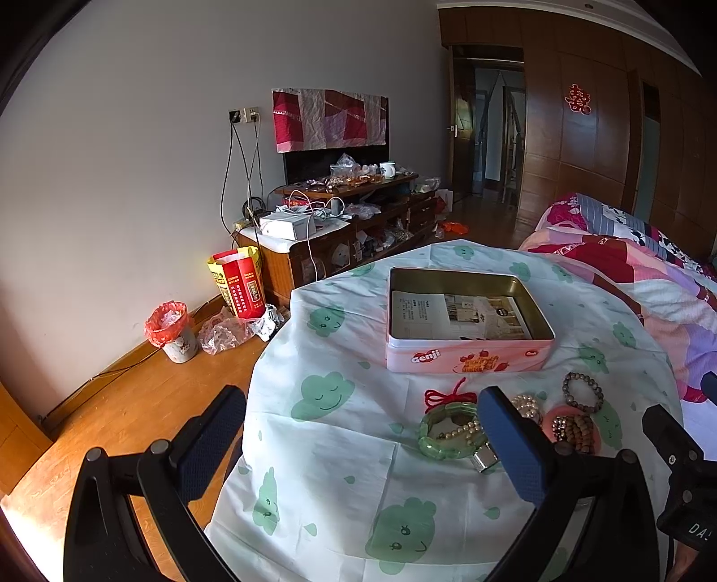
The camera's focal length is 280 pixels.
### Ranking point <528, 280> and point <241, 315> by distance from the camera, which comes out farther?
1: point <528, 280> 2: point <241, 315>
2

### What's the spatial distance between point <241, 315> and point <162, 460>?
1: 0.63 m 2: 2.80 m 3: 1.33 m
3

### hey which is further back, point <162, 460> or point <237, 147>
1: point <162, 460> 2: point <237, 147>
2

### Camera distance of point <352, 158>?
1: 2.08 m 2: 2.99 m 3: 4.30 m 4: 1.45 m
4

### Could you estimate how far point <433, 229> is from the camera?
1: 3.42 m 2: 5.45 m 3: 2.15 m 4: 1.35 m
3

